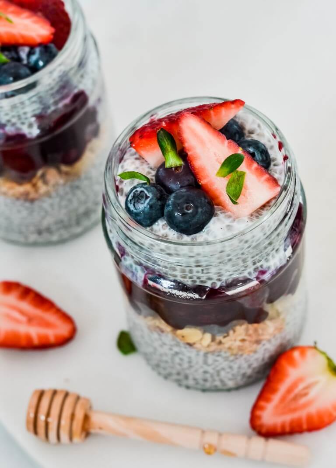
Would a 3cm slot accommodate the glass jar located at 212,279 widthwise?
No.
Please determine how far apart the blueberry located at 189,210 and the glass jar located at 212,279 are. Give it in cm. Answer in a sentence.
The distance from the blueberry located at 189,210 to the glass jar located at 212,279 is 2.8cm.
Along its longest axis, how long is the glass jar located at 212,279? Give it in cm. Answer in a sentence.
The actual length of the glass jar located at 212,279 is close to 9.9cm.
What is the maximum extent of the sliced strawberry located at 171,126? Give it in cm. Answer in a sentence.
Measured end to end, the sliced strawberry located at 171,126 is approximately 3.9cm.
